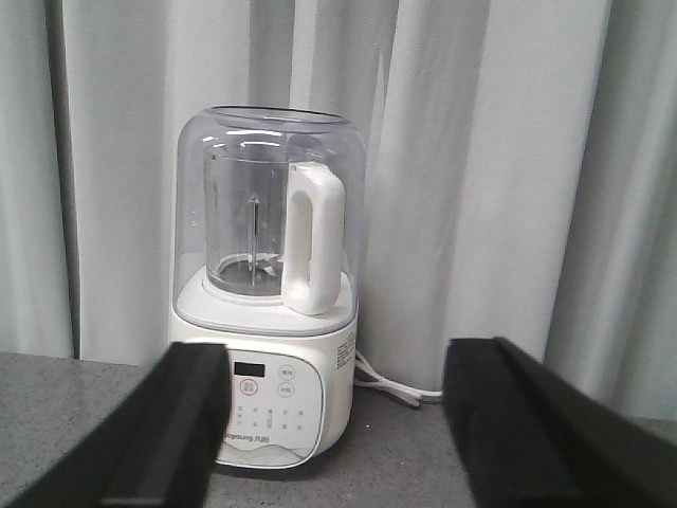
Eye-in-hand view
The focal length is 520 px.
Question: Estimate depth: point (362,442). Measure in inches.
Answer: Estimated at 24.0 in.

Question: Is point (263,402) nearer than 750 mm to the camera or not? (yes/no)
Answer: yes

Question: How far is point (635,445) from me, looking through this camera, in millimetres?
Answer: The camera is 72 mm from point (635,445).

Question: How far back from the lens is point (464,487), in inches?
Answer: 21.9 in or so.

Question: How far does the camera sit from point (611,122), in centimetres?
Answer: 62.6 cm, roughly.

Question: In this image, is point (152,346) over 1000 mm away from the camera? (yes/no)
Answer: no

